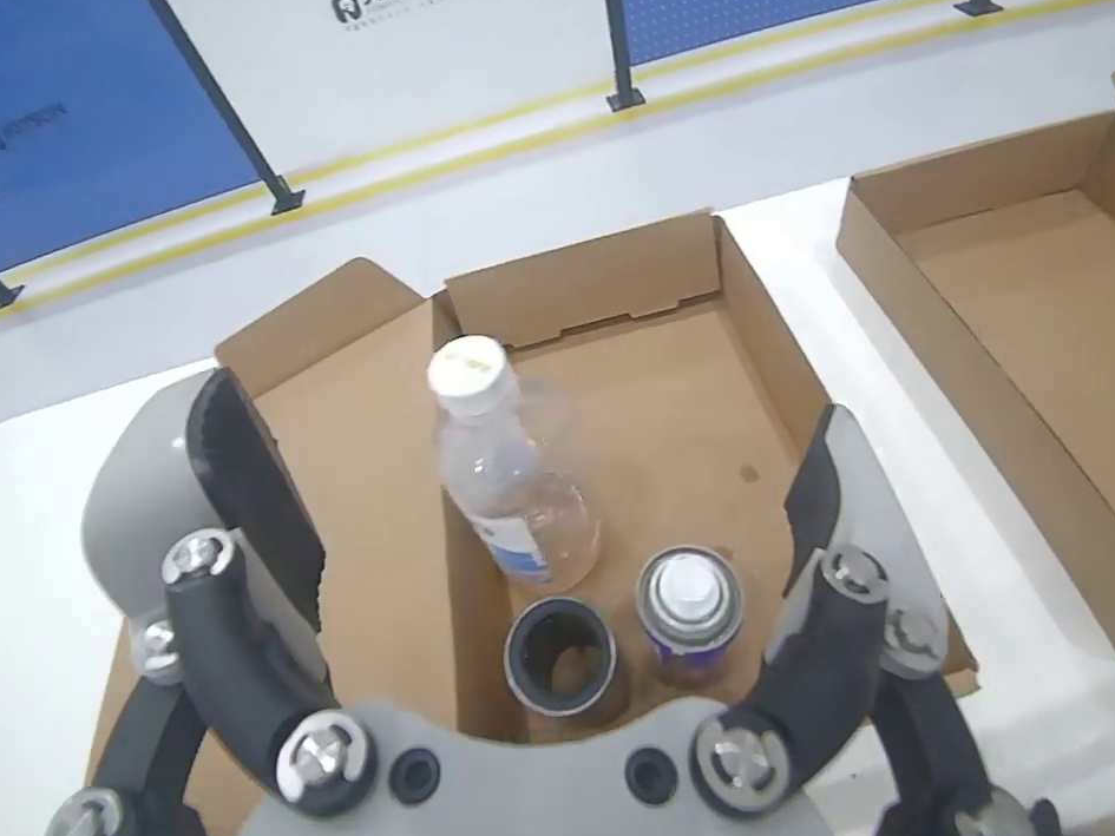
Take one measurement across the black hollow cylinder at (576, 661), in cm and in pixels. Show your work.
Actual size: about 5.3 cm
Endpoints: (504, 661), (624, 661)
Size in the image = 624 - 504 = 120 px
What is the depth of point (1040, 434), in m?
0.268
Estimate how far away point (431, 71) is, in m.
2.112
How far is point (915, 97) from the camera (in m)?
1.830
